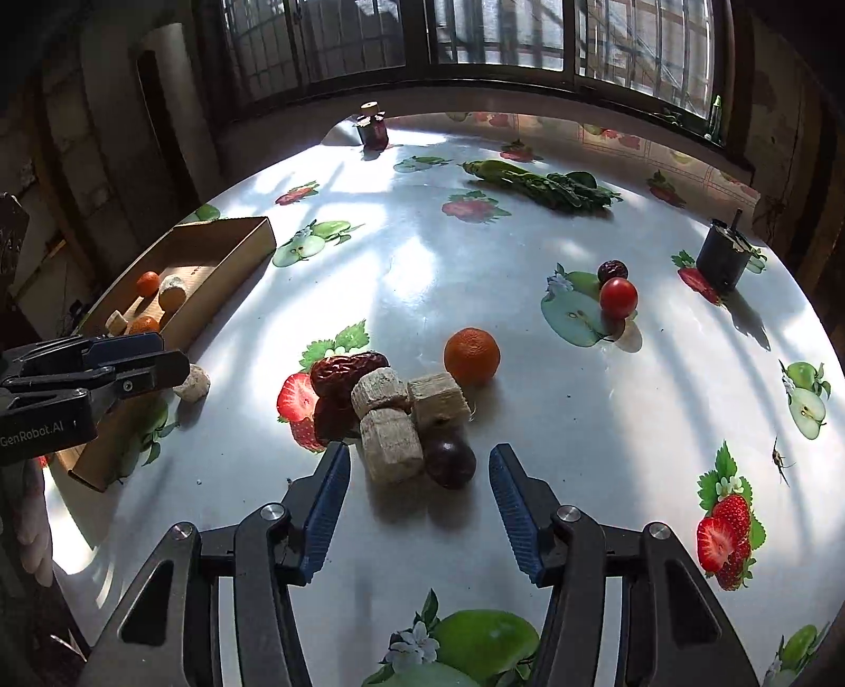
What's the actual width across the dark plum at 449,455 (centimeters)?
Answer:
Around 2.2 centimeters, I'd say.
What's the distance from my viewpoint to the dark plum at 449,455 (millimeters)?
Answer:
The camera is 136 millimeters from the dark plum at 449,455.
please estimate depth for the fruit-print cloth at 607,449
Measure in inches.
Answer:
Depth: 5.9 inches.
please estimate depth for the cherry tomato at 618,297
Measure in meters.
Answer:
Its depth is about 0.190 meters.
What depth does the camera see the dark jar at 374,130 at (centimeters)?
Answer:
That's 50.9 centimeters.
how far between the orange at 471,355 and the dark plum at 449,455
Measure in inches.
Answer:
Around 2.2 inches.
